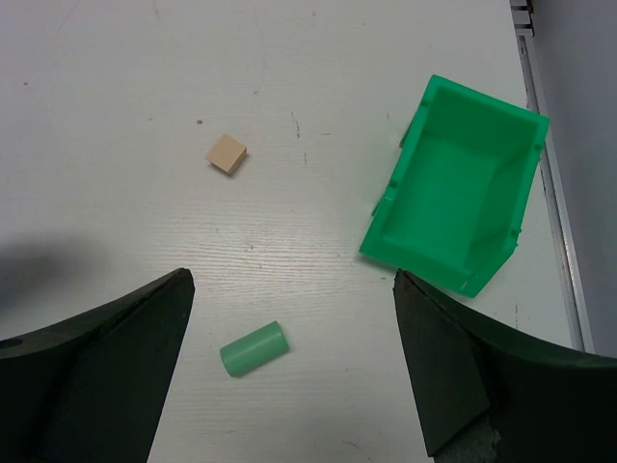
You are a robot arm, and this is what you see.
Moving the glossy green plastic bin at (453, 182) toward the cream block at (226, 153): is that a move to the left or to the right in this view? Format: JSON
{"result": "left"}
To get to the mint green cylinder at (254, 348) in this view, which way must the glossy green plastic bin at (453, 182) slide, left or right? Format: JSON
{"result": "left"}
Quick check: is the cream block at (226, 153) less than 10mm wide? Format: JSON
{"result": false}
